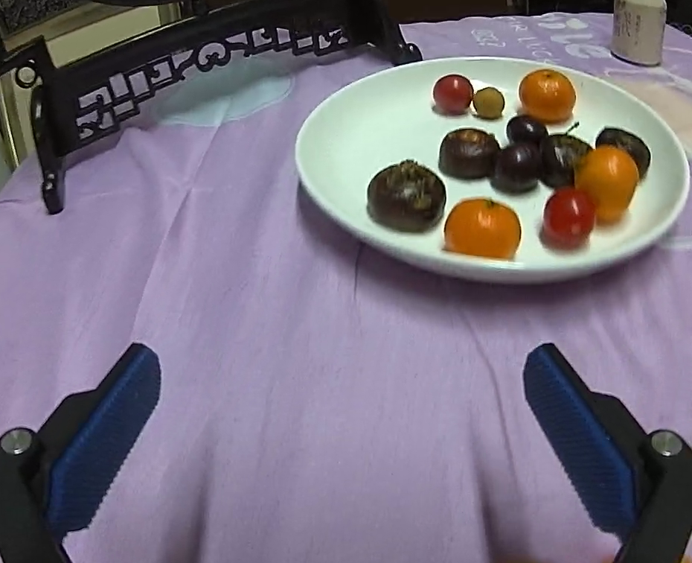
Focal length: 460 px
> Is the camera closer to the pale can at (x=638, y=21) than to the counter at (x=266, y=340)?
nope
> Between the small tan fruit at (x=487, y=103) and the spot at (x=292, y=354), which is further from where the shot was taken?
the small tan fruit at (x=487, y=103)
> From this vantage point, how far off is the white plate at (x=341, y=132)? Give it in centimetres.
approximately 31.3 cm
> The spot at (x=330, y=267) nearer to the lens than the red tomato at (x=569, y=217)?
nope
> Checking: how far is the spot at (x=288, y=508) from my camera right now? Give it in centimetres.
approximately 16.2 cm
